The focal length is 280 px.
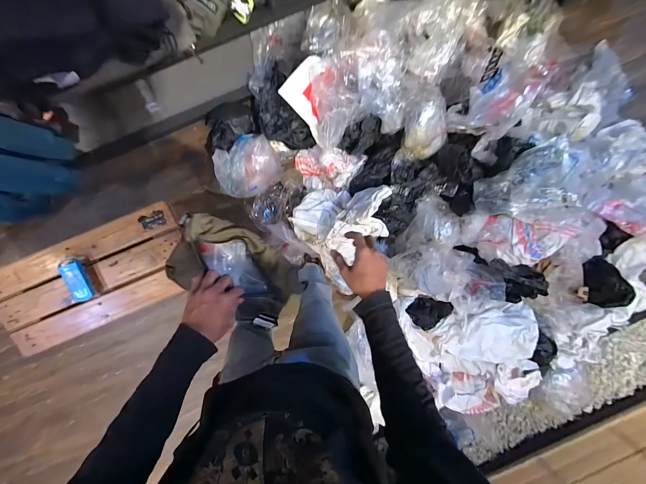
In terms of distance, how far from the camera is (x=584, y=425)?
147.9 centimetres

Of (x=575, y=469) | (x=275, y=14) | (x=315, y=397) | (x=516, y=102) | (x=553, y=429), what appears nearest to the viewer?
(x=315, y=397)

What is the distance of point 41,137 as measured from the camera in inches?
31.43

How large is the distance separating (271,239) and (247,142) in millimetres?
427

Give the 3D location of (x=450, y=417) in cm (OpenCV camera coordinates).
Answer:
(56.1, 77.3, 122.6)

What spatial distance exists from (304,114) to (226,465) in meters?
1.020

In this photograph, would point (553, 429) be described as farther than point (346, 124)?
Yes

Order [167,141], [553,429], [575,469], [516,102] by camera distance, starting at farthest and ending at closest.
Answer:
[553,429]
[575,469]
[167,141]
[516,102]

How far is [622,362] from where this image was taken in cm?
141.9

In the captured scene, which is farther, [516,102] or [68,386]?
[68,386]

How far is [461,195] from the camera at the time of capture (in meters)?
1.092

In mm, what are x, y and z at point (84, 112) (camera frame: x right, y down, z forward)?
(-896, -488, 1047)

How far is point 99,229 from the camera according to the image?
81.8cm

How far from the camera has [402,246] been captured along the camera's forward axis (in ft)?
3.945

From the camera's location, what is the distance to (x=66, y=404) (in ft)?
4.649

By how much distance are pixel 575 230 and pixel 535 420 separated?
3.374 feet

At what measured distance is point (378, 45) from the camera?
918mm

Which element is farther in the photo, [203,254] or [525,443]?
[525,443]

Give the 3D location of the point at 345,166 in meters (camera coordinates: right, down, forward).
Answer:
(0.091, -0.300, 1.112)

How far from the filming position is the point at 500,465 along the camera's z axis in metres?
1.439

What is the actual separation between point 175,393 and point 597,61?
2024 mm

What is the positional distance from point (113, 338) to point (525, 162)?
1.983m

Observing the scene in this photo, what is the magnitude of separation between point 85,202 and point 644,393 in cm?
277.9
